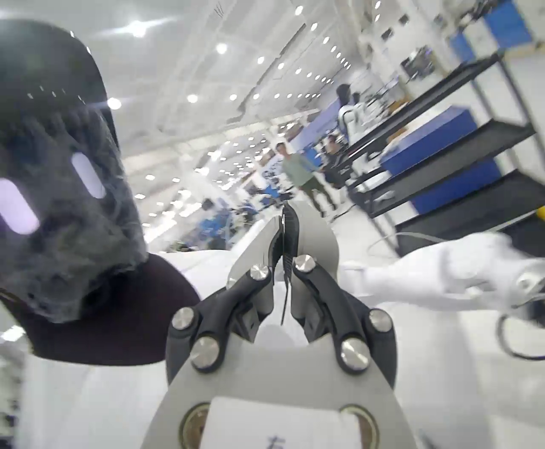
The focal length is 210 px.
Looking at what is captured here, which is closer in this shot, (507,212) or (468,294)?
(468,294)

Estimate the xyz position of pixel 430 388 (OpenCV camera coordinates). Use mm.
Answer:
(346, 406, 455)

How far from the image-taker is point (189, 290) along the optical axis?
0.758 feet

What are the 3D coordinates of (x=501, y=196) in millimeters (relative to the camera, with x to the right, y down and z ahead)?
(1261, -119, 1137)

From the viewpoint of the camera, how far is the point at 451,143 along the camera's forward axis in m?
1.397

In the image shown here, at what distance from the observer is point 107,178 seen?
0.554 ft

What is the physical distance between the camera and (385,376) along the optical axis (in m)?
0.059

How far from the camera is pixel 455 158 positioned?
1.105 m

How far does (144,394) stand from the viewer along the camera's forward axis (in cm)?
14.8

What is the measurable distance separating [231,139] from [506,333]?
641.6 centimetres

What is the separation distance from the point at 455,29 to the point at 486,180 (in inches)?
197.60

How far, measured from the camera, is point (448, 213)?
132.6 cm

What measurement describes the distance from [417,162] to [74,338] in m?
1.879

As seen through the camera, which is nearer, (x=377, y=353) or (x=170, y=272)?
(x=377, y=353)

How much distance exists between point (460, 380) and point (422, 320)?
0.593ft

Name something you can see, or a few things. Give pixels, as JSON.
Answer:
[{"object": "thin black zip tie", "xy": [287, 285]}]

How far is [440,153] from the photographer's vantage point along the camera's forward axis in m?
1.270

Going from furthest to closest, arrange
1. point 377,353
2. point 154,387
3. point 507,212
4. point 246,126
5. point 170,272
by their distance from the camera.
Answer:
point 246,126 > point 507,212 > point 170,272 > point 154,387 > point 377,353
